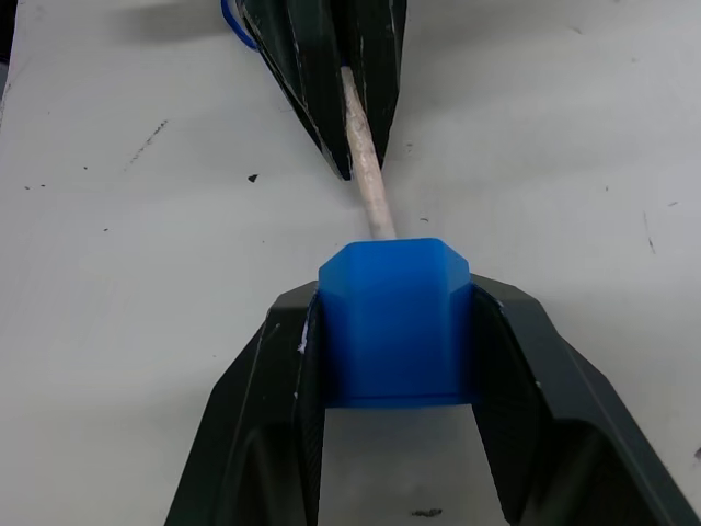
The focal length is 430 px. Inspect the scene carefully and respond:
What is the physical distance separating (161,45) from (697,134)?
0.15 metres

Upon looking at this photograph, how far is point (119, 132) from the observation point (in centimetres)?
11.9

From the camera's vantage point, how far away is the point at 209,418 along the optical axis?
0.06 m

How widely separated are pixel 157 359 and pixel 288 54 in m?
0.07

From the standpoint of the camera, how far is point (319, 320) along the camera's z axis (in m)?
0.08

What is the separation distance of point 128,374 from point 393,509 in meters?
0.06

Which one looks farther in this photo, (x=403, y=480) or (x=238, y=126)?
(x=238, y=126)

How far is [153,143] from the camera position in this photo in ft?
0.38

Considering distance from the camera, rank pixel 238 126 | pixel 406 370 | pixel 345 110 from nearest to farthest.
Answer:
1. pixel 406 370
2. pixel 345 110
3. pixel 238 126

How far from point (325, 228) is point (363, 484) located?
0.188 ft

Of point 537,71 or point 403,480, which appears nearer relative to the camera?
point 403,480

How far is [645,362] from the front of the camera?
9.2 centimetres

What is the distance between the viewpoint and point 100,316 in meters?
0.10

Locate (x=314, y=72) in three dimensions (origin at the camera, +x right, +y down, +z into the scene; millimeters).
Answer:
(-7, -38, 86)

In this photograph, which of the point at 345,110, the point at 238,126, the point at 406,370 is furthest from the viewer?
the point at 238,126

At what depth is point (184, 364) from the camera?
0.316 feet

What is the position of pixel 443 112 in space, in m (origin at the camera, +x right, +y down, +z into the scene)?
(0.025, -0.040, 0.116)

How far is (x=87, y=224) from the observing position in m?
0.11

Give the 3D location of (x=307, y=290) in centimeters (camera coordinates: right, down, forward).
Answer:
(-0.8, 0.6, 8.7)

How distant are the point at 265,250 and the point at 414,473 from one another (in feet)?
0.20

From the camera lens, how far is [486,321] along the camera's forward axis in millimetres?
74

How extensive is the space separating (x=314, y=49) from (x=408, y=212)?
0.140ft
